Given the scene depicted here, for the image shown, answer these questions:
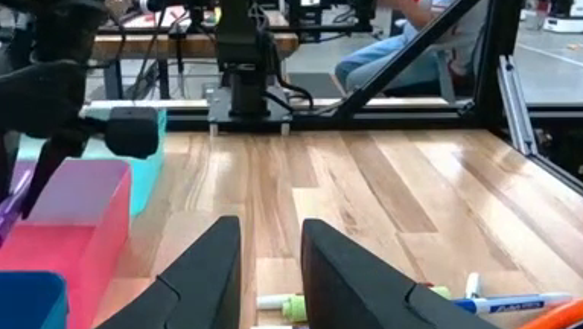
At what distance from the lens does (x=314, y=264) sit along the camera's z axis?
95mm

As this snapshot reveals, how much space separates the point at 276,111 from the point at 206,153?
0.17 metres

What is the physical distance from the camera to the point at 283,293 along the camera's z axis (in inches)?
14.43

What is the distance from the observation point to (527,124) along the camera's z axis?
0.69 metres

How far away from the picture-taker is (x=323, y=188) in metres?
0.53

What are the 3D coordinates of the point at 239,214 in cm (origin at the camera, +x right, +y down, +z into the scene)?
(-5.1, 4.7, 46.8)

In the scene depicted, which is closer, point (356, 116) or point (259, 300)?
point (259, 300)

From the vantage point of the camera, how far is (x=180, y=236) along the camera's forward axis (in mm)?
427

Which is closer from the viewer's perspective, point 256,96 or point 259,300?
point 259,300

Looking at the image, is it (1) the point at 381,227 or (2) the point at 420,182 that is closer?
(1) the point at 381,227

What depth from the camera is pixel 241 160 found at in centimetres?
59.0

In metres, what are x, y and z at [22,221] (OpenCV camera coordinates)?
(-0.269, 0.057, 0.464)

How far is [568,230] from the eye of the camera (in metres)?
0.47

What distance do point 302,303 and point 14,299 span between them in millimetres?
188

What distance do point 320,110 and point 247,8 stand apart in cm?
18.9

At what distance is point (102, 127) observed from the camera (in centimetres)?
36.1

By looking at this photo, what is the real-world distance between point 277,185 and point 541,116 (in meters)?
0.46

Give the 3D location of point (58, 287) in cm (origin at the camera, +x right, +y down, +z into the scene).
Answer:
(-13.9, 7.3, 28.1)

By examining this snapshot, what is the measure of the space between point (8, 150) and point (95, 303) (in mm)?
130

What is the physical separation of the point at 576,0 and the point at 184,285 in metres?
4.89

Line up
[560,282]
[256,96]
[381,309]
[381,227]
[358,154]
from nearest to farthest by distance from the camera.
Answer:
[381,309]
[560,282]
[381,227]
[358,154]
[256,96]

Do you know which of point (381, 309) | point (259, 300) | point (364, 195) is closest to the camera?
point (381, 309)

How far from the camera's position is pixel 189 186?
517 millimetres
